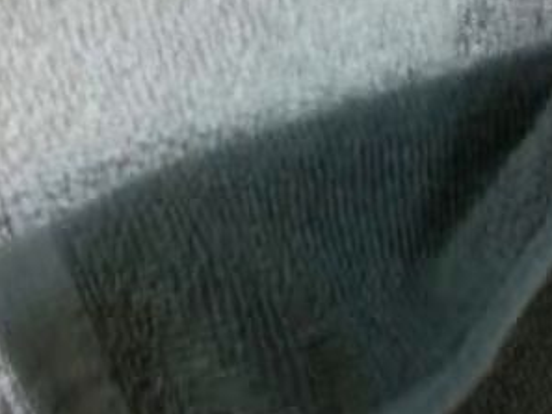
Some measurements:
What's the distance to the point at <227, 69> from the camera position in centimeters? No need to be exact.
20
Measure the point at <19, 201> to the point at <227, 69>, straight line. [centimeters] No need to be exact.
4
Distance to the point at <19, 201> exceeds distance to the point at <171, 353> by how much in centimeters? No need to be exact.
6
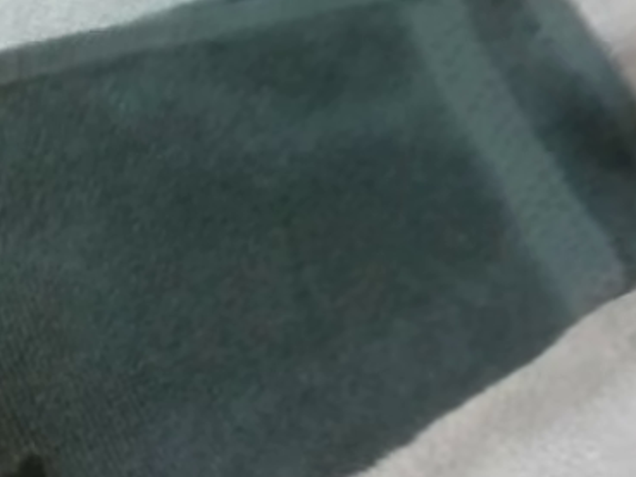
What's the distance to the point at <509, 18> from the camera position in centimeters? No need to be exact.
37
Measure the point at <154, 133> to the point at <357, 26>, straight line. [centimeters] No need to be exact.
8
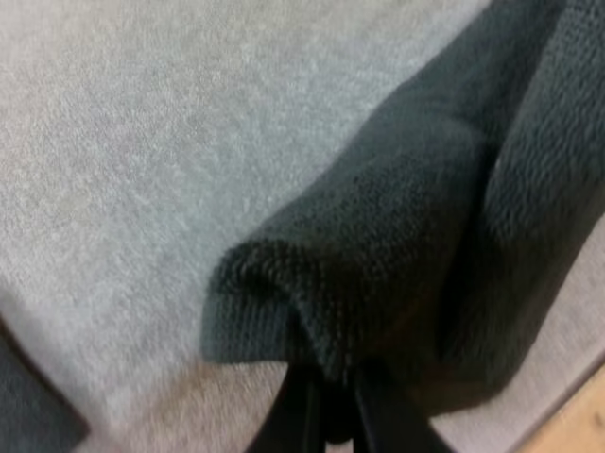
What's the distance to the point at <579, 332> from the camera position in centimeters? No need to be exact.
30
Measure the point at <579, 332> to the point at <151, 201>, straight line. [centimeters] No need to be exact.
24
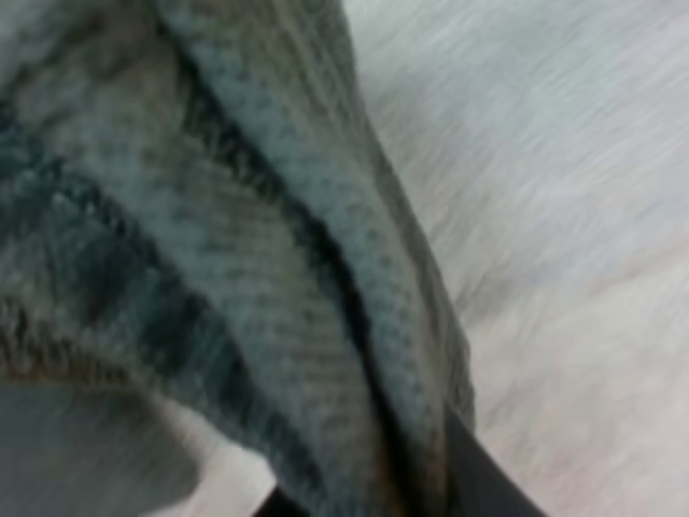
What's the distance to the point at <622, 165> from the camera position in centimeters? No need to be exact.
25
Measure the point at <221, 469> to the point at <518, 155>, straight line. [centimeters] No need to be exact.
16
